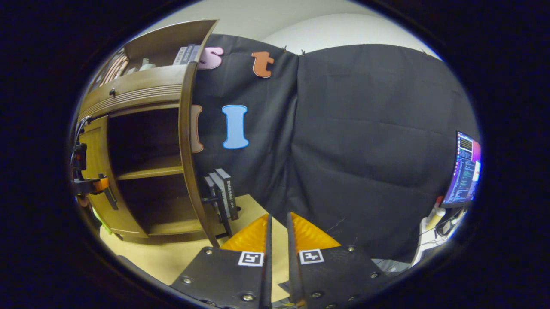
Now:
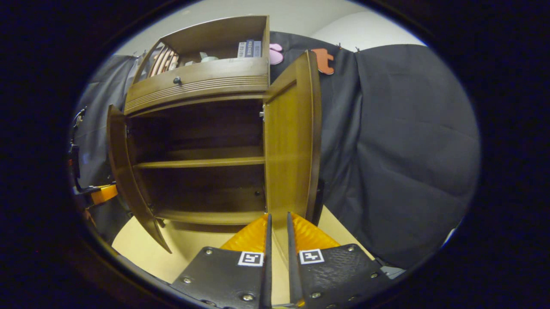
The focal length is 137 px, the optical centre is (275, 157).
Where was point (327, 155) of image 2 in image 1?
[260, 158]
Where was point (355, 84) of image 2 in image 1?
[291, 87]
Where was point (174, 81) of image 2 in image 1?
[110, 93]
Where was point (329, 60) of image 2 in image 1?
[268, 63]
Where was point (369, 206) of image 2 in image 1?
[312, 204]
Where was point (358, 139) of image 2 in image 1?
[292, 141]
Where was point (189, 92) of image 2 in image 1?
[119, 103]
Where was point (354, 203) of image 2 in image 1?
[296, 203]
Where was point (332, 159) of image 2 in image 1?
[266, 162]
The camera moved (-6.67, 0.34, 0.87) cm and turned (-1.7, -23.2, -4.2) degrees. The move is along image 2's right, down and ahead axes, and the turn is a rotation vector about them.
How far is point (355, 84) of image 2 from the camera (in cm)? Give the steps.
Same point in image 1: (291, 87)
Lens distortion: too large to triangulate
Estimated depth ≈ 63.4 cm
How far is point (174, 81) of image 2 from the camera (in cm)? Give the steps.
Same point in image 1: (110, 93)
Lens distortion: too large to triangulate
Estimated depth ≈ 21.7 cm
